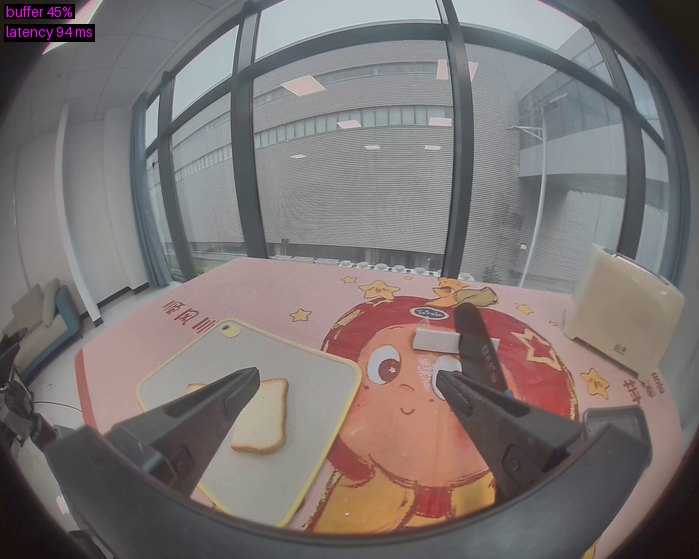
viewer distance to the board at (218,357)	22.0 cm.
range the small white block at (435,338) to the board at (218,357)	29.3 cm.
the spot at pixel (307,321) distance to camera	30.3 cm.
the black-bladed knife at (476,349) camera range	17.2 cm.
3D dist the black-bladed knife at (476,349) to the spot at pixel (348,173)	118.5 cm.
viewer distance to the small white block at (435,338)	22.7 cm.
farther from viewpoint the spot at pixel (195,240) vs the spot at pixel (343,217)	The spot at pixel (195,240).
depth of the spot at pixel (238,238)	156.1 cm.
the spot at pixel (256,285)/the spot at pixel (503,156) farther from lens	The spot at pixel (503,156).
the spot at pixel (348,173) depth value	108.9 cm.
